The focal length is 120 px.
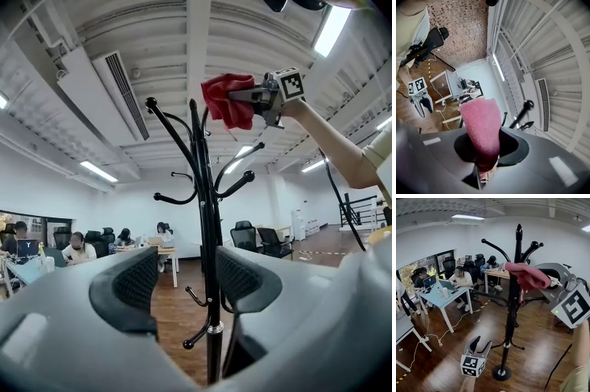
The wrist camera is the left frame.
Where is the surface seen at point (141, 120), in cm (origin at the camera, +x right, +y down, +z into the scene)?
(-75.8, -109.0, 137.0)

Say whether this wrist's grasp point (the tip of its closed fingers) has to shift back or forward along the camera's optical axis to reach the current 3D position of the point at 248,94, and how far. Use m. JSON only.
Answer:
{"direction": "forward", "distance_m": 0.109}

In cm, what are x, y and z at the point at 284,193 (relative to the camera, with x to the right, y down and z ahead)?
(324.2, -8.4, 373.7)

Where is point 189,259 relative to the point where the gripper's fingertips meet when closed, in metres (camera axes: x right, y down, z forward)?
(-0.165, 1.815, 3.055)

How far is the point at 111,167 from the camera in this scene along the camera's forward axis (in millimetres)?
2951

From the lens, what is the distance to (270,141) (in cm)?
221.6

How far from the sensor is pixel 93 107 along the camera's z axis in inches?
34.48

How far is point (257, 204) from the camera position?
3623mm

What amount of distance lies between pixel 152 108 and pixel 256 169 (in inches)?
173.19

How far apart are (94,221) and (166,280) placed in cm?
310.5

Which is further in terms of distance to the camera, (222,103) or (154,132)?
(154,132)

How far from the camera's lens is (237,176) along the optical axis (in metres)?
3.75

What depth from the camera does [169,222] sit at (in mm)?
3293

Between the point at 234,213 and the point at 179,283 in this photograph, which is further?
the point at 234,213

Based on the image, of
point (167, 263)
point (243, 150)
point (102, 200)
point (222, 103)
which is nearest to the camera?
point (222, 103)

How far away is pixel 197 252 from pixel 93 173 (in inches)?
149.31

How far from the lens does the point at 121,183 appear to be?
11.208ft

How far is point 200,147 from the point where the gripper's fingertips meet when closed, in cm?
27.5

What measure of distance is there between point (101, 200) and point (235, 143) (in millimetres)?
4517

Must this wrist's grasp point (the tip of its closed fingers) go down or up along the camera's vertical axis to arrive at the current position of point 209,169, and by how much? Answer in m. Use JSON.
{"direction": "up", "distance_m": 0.121}

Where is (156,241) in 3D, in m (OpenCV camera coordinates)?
(-0.866, 1.007, 2.342)

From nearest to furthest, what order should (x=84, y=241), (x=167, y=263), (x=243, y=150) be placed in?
1. (x=84, y=241)
2. (x=243, y=150)
3. (x=167, y=263)

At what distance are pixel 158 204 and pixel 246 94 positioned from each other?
11.271ft

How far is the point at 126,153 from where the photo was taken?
2.47 m

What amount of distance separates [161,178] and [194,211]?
148.3cm

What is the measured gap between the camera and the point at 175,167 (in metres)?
3.60

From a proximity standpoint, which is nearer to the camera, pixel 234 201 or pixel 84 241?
pixel 84 241
